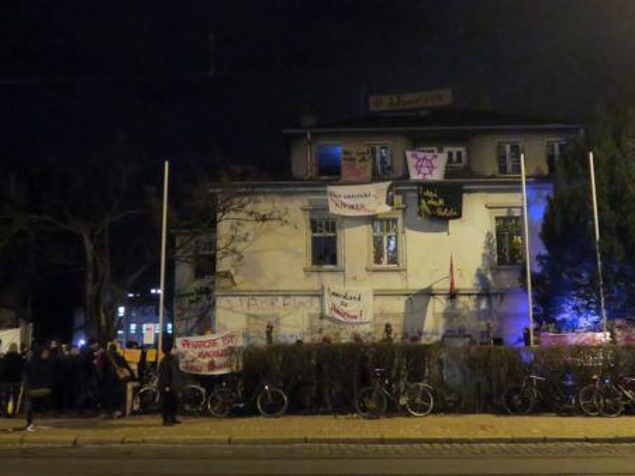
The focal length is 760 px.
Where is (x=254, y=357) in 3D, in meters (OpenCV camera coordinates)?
(-1.52, 2.85, 18.14)

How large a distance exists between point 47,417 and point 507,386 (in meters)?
10.9

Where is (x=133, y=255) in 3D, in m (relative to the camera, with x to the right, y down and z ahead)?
(-8.07, 0.77, 32.97)

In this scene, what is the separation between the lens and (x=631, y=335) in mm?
21587

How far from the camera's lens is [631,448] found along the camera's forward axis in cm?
1347

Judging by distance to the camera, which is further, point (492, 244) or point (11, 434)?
point (492, 244)

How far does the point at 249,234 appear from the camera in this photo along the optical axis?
3012 cm

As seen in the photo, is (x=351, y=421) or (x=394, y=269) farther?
(x=394, y=269)

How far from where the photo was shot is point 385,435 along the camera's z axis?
14449 mm

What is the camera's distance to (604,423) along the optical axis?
53.1 ft

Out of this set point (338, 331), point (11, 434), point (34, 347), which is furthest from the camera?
point (338, 331)

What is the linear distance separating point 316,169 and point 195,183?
515 centimetres

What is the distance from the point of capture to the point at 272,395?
17.7 m

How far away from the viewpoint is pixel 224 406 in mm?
17799

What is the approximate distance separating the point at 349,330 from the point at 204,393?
11.5 m

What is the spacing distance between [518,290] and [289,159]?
37.0 feet

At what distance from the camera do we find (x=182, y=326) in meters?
33.6

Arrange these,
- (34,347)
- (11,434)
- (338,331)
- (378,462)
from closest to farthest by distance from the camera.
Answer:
(378,462) → (11,434) → (34,347) → (338,331)

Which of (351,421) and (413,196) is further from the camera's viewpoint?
(413,196)

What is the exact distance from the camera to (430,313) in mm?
29504

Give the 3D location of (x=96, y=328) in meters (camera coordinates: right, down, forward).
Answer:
(-8.18, 3.36, 27.84)

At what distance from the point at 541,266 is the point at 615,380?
10445 mm

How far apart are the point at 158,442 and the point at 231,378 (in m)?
4.15
